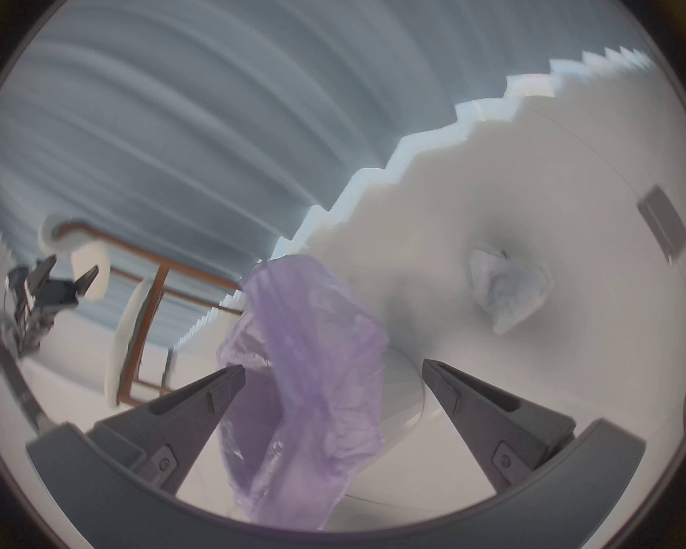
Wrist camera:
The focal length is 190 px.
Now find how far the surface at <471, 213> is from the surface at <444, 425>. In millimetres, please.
371 mm.

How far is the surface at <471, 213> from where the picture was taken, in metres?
0.327 m.

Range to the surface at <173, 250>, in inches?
25.5 in.

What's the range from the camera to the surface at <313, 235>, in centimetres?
68.3 cm.

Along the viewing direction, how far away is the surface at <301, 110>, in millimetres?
407 mm.

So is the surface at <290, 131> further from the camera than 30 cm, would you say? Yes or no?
Yes.

